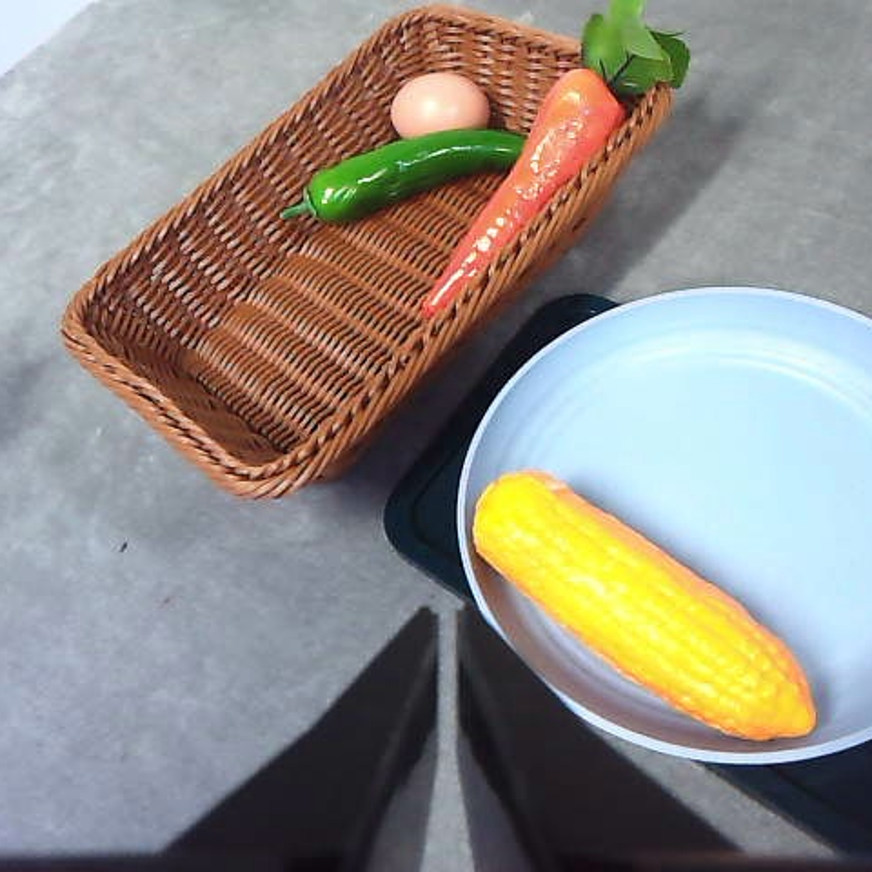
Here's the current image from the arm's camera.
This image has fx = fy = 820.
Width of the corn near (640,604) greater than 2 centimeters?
yes

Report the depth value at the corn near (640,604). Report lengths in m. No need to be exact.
0.28 meters from the camera.

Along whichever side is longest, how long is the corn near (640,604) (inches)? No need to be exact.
Around 5 inches, longest side.

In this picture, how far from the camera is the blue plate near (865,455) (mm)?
I'd estimate 327 millimeters.

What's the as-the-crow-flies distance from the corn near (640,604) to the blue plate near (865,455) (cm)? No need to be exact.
12 centimeters or so.

